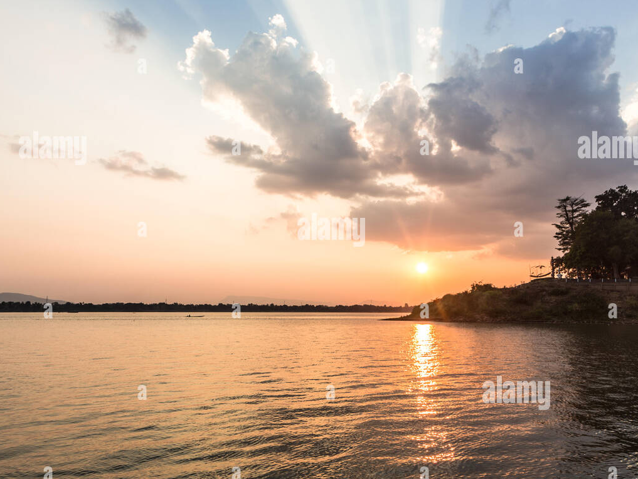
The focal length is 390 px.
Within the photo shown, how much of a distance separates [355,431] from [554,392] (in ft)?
49.3

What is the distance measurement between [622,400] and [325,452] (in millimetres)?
18458

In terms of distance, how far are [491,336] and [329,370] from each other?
157ft

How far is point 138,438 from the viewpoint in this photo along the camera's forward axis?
617 inches

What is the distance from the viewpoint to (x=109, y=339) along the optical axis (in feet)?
238

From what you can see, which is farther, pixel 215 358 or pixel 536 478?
pixel 215 358

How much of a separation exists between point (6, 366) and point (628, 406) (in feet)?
159

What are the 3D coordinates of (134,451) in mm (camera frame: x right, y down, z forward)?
(-6741, 7791, 14246)

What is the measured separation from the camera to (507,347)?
1954 inches

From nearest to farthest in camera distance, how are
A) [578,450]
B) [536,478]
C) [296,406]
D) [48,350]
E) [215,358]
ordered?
[536,478], [578,450], [296,406], [215,358], [48,350]

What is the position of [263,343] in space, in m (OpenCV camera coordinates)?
(-8.90, 17.03, 63.43)

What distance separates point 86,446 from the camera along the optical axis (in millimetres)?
15002

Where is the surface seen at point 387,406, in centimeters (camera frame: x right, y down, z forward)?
(369, 904, 2062)

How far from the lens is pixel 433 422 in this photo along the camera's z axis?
56.7 ft

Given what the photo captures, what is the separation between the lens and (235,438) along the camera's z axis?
1554 centimetres

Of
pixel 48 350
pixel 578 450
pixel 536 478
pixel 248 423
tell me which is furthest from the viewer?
pixel 48 350

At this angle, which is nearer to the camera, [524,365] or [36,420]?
[36,420]

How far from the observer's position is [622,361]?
3559 centimetres

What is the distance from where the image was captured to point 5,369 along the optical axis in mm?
34951

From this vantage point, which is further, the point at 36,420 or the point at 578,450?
the point at 36,420

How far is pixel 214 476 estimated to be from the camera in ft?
38.5

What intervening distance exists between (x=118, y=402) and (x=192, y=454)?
11212 millimetres

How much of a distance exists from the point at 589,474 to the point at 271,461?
993cm
